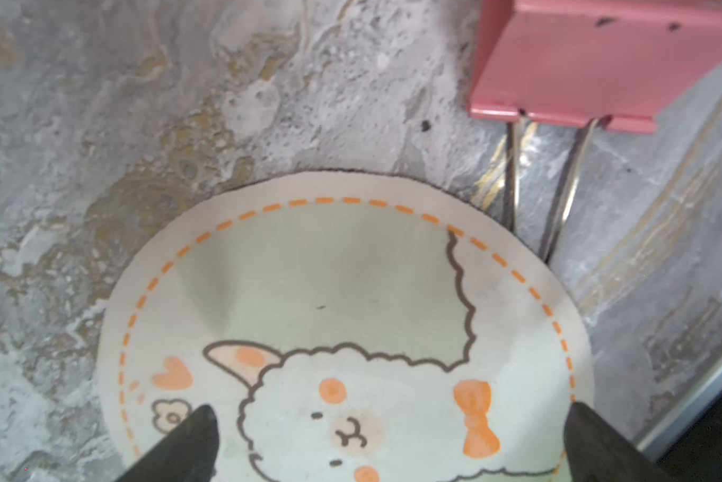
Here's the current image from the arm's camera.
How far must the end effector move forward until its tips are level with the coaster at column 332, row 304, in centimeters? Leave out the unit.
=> 3.1
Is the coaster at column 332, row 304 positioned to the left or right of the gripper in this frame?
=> left
